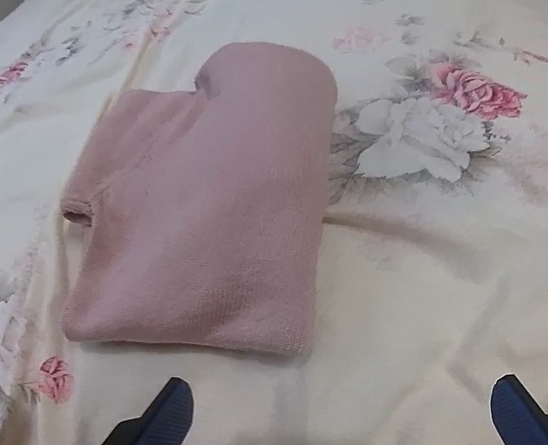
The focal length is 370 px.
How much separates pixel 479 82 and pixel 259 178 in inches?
12.33

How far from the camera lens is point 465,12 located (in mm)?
493

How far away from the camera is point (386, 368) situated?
0.22m

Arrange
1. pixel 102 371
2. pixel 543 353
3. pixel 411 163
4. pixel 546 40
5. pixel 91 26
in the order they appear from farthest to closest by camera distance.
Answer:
pixel 91 26 → pixel 546 40 → pixel 411 163 → pixel 102 371 → pixel 543 353

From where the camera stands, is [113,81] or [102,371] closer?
[102,371]

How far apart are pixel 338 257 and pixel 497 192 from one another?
15.7cm

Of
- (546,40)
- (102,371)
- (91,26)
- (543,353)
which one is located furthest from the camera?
(91,26)

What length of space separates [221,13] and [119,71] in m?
0.20

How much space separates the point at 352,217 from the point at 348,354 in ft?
0.36

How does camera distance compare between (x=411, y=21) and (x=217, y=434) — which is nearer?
(x=217, y=434)

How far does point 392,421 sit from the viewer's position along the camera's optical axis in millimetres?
200

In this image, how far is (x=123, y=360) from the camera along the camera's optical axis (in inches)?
9.70

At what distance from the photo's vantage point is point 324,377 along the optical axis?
8.75 inches

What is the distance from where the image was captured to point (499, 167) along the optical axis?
0.982 feet

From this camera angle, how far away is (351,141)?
1.117 feet

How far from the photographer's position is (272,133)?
0.860 ft

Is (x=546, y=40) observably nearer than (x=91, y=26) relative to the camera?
Yes

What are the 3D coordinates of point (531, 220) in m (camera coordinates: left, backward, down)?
(-0.218, -0.263, -0.008)

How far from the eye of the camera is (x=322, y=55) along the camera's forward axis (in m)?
0.44

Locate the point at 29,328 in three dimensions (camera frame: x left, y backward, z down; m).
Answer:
(0.218, -0.264, 0.080)

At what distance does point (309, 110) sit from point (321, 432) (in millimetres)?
230

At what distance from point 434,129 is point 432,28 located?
24.3 cm

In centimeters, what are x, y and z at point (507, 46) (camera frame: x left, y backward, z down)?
(-32.7, -42.8, -27.9)
